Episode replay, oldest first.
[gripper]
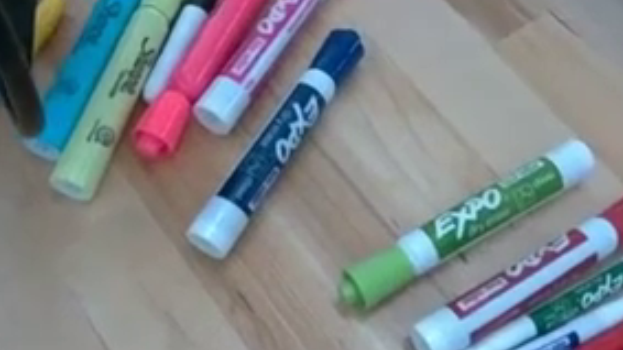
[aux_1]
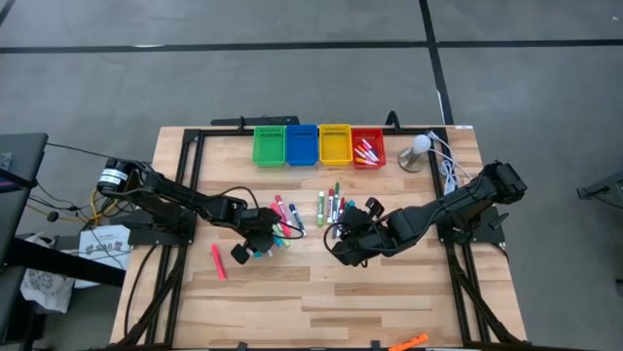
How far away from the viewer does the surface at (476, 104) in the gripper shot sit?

13.0 inches

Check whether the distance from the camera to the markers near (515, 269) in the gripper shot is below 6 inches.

no

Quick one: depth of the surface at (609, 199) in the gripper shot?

12.1 inches

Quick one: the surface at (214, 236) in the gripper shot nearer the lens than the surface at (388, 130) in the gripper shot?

yes

